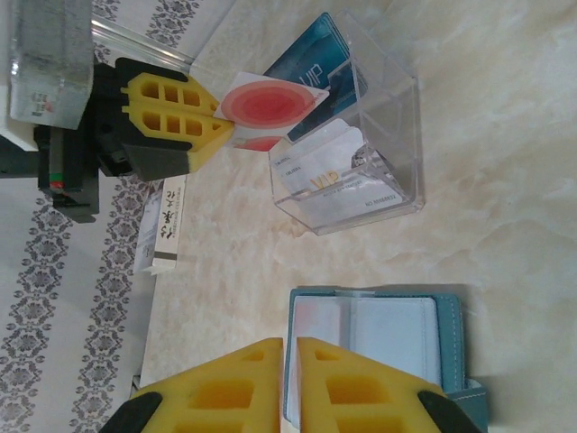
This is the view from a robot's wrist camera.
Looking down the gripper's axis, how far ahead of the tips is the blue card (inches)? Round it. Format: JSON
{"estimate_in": 8}
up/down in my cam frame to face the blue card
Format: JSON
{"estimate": "up"}
